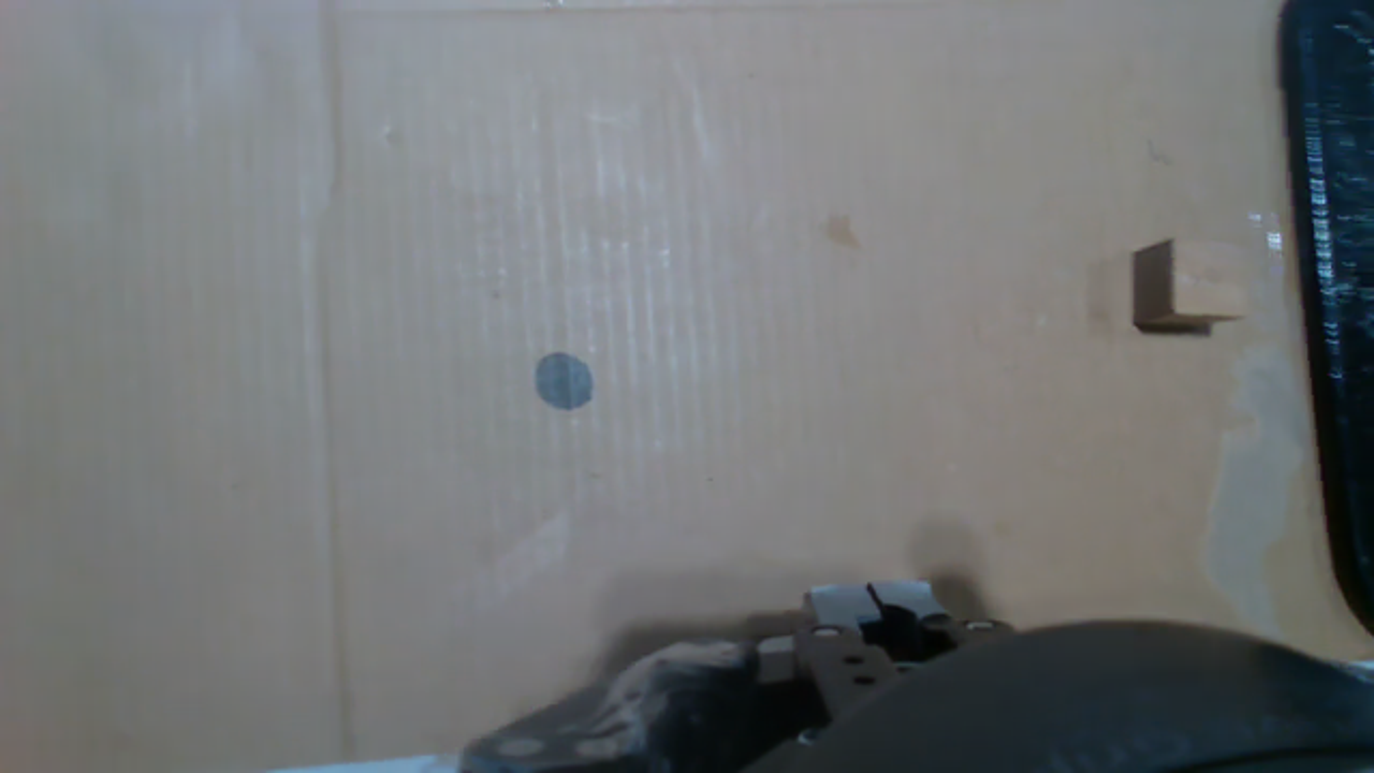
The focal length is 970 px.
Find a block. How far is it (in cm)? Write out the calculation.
Position in the image: (1190, 271)
Edges: (1190, 241), (1190, 325)
Span in the image = 325 − 241 = 84 px
Real span ≈ 3.1 cm
Depth = focal length × real span ÷ span in the image = 970 × 3.1 ÷ 84 = 35.8 cm
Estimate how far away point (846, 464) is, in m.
0.378
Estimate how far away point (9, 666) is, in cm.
34.0
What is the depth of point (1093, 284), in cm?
39.3
